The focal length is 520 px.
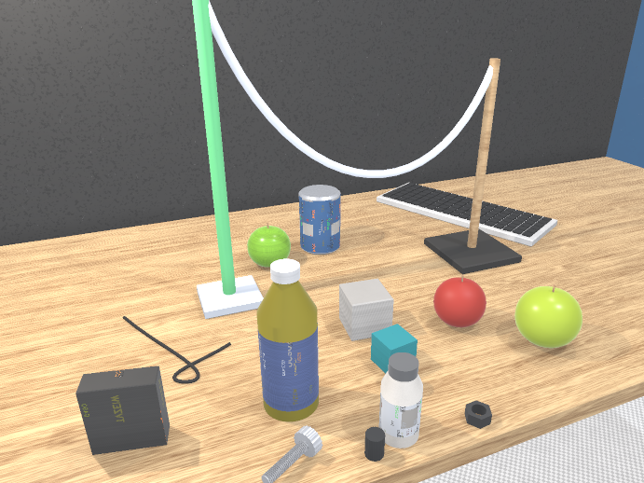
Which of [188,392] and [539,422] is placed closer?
[539,422]

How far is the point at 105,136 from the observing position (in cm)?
98.9

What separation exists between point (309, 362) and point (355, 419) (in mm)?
88

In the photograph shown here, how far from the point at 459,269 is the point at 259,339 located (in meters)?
0.440

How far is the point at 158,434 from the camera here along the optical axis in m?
0.538

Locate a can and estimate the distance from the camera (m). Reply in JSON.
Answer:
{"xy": [320, 219], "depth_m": 0.906}

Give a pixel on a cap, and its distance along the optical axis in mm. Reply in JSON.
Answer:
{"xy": [375, 444], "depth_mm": 512}

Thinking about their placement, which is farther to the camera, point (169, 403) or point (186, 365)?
point (186, 365)

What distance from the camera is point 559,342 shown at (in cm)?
65.3

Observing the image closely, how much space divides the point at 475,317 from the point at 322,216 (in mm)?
326

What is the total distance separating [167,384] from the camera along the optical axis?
0.632 meters

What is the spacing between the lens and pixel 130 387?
509 millimetres

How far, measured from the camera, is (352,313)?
2.245 ft

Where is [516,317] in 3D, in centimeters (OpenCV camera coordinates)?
(25.8, 10.1, 68.4)

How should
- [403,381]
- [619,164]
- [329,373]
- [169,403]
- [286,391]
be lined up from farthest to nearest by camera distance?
[619,164]
[329,373]
[169,403]
[286,391]
[403,381]

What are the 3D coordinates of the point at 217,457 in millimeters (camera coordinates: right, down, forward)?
(-106, 219, 531)

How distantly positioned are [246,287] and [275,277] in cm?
30.0

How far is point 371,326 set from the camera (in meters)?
0.701

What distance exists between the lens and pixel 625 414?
1.772 metres

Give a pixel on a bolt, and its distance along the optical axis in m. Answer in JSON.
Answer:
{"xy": [304, 446], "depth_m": 0.519}
